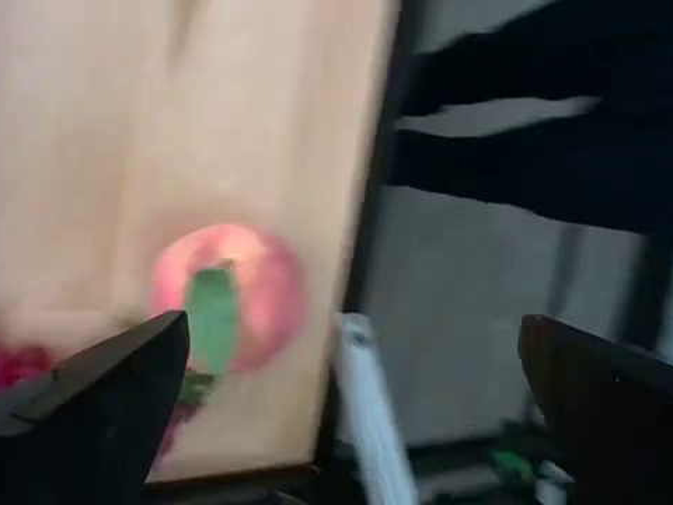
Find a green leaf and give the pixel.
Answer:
(211, 316)

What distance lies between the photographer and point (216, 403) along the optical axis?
303mm

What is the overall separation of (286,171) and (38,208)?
14.1cm

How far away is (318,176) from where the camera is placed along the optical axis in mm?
307

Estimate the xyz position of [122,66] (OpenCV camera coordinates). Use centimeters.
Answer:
(-11.1, -9.7, 23.2)

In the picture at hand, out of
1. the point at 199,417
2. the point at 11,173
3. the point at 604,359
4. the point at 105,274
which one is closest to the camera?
the point at 604,359

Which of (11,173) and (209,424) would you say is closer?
(11,173)

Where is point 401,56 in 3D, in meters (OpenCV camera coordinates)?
(0.046, -0.137, 0.320)

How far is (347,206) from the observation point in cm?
32.4

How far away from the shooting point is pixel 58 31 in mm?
215

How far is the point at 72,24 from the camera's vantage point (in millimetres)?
217

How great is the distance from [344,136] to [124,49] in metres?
0.142

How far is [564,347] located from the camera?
91mm

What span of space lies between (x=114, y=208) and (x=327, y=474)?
24.5cm

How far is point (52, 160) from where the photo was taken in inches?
8.84

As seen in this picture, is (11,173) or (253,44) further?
(253,44)

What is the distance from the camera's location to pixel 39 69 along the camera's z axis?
21.4cm

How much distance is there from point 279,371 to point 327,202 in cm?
12.4
